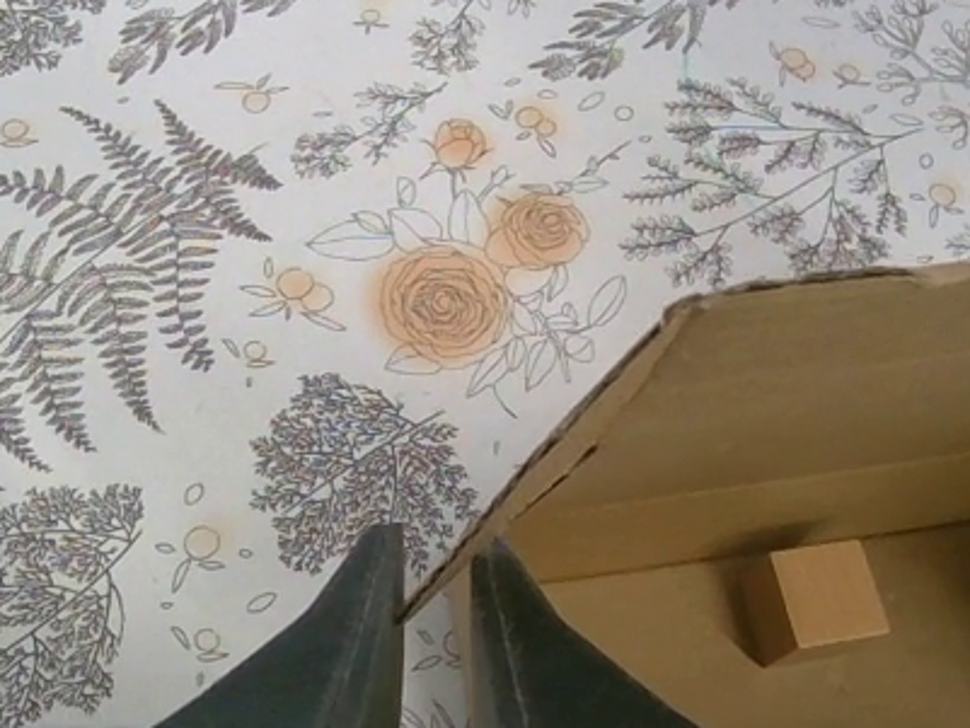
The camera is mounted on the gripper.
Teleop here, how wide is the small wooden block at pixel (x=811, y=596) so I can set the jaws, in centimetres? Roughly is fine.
Approximately 3 centimetres.
